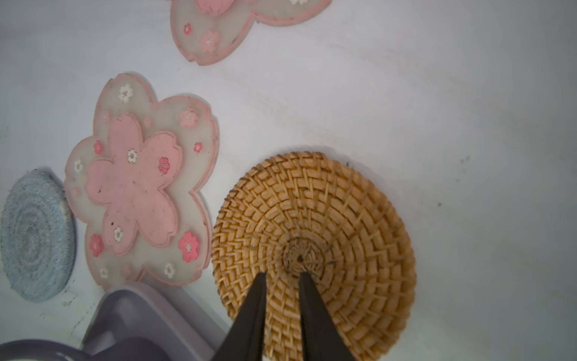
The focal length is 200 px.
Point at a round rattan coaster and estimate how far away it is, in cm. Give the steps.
Position in the image: (305, 214)
Edges: (212, 257), (413, 255)
Apparent span = √((413 − 212)² + (257 − 255)²) = 201 px
True span ≈ 10.8 cm
Depth = focal length × true span ÷ apparent span = 200 × 10.8 ÷ 201 = 10.7 cm
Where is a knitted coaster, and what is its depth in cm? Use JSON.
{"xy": [45, 256], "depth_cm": 17.9}
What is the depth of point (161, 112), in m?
0.14
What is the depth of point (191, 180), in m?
0.14
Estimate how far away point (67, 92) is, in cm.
17.9
